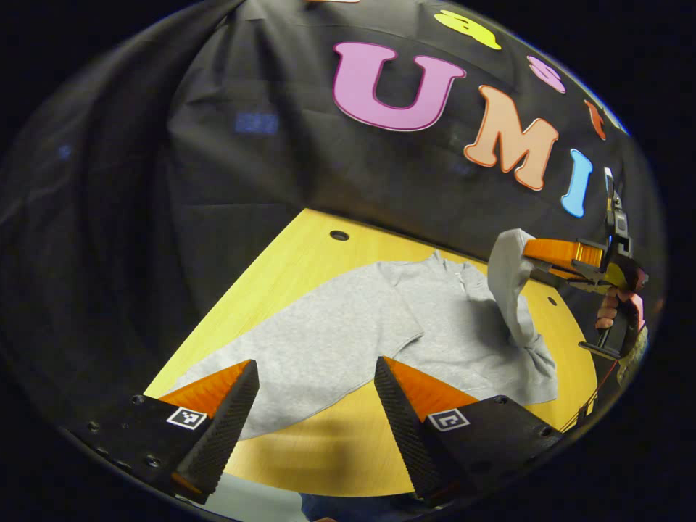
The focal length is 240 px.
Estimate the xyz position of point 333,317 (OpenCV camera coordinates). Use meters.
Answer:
(-0.021, 0.101, 0.353)

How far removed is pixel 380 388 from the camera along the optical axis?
128 mm

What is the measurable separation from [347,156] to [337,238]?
0.838 ft

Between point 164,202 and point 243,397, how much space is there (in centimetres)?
63.2

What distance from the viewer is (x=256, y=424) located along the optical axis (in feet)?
0.579

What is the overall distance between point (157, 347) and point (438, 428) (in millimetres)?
794

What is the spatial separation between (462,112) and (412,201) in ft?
1.093

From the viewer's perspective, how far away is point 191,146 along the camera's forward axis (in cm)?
42.9

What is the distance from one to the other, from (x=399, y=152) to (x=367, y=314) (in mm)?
466

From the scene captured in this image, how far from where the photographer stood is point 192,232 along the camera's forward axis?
57.7 centimetres

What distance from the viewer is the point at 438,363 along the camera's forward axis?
1.002ft

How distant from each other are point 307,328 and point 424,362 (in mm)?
187

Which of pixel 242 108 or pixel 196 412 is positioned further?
pixel 242 108

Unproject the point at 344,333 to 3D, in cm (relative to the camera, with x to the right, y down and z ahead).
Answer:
(-0.3, 12.2, 32.9)

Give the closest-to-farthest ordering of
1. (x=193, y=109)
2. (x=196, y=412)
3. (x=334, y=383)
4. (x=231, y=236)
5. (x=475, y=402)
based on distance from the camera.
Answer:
(x=196, y=412)
(x=475, y=402)
(x=334, y=383)
(x=193, y=109)
(x=231, y=236)

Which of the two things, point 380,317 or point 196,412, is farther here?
point 380,317

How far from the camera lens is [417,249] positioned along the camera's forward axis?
2.144 feet

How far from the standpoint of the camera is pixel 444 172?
55.3 cm

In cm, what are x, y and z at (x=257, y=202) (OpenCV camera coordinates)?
(-26.3, -19.8, 62.5)

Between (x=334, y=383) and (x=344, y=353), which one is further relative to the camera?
(x=344, y=353)

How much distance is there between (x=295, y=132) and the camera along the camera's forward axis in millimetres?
530

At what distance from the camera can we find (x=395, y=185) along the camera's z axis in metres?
0.608

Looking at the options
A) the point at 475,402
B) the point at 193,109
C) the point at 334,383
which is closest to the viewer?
the point at 475,402
